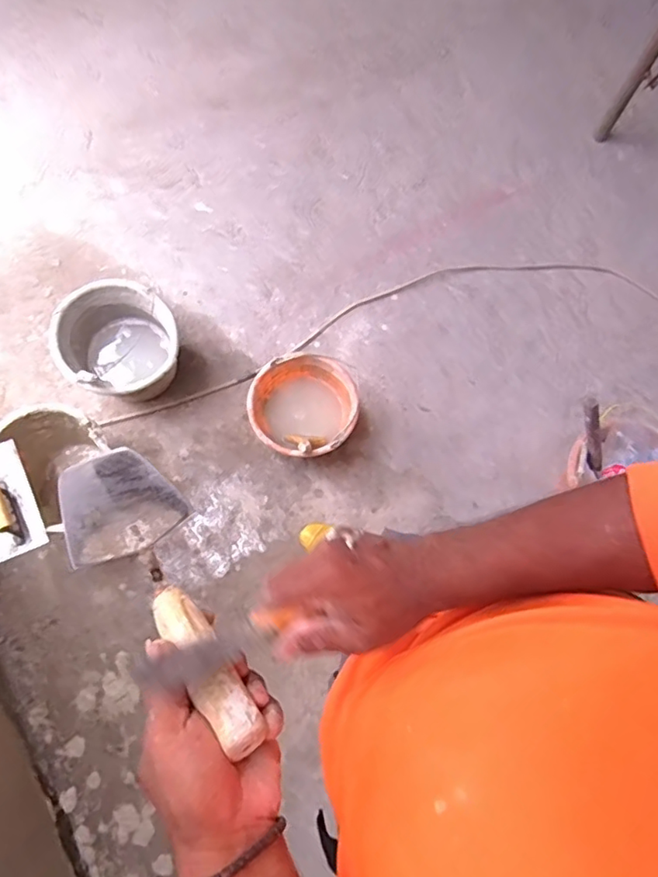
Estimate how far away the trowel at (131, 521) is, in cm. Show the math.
Opposite edges: (58, 475), (266, 730)
Real size ~ 24.3 cm
Size in pixels = sqrt((266 - 58)**2 + (730 - 475)**2) = 329 px
Focal length ~ 560 px
Depth = focal length * real size / size in pixels = 560 * 24.3 / 329 = 41.4 cm
